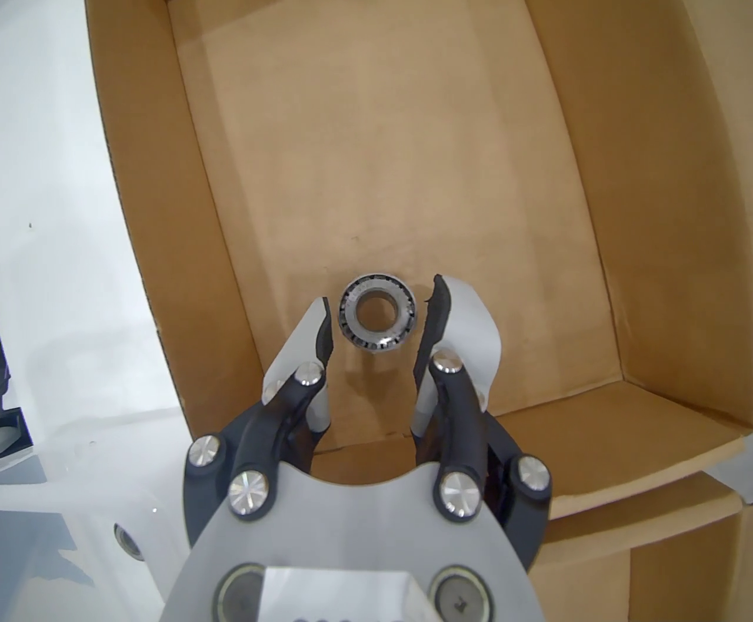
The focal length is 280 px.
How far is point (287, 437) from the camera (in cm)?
7.5
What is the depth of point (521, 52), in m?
0.138
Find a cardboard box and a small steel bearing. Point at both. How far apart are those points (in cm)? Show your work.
Cardboard box: pixel (563, 158), depth ≈ 14.0 cm
Small steel bearing: pixel (388, 288), depth ≈ 13.3 cm
Offset in the image plane ≈ 11.4 cm
Depth offset = 14.0 − 13.3 = 0.7 cm
Straight-line distance = √(offset in the image plane² + depth offset²) = √(11.4² + 0.7²) = 11.4 cm
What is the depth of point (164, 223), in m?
0.123
